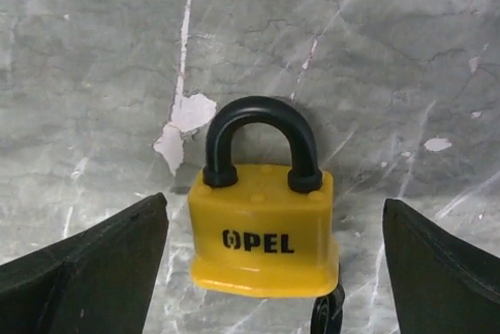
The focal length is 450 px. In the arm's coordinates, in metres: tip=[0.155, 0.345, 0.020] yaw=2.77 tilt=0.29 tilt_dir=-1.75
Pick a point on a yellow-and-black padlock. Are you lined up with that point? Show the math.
Yellow-and-black padlock: at (258, 204)
Where the gripper would land: (272, 206)
Gap right in the image ~ -0.002 m
Gap up in the image ~ 0.012 m
Image right, in the arm's axes = (cos(yaw), sin(yaw)) = (cos(2.77), sin(2.77)) = (-0.932, 0.363)
Image up, in the arm's axes = (-sin(yaw), cos(yaw)) = (-0.363, -0.932)
Move = gap right * image right + gap up * image up = -0.002 * (-0.932, 0.363) + 0.012 * (-0.363, -0.932) = (-0.002, -0.012) m
Target = tip + move = (0.155, 0.345) + (-0.002, -0.012) = (0.153, 0.333) m
Length of the move = sqrt((-0.002)**2 + (-0.012)**2) = 0.012 m
Lined up (within 0.02 m)? 0.012 < 0.02, so yes
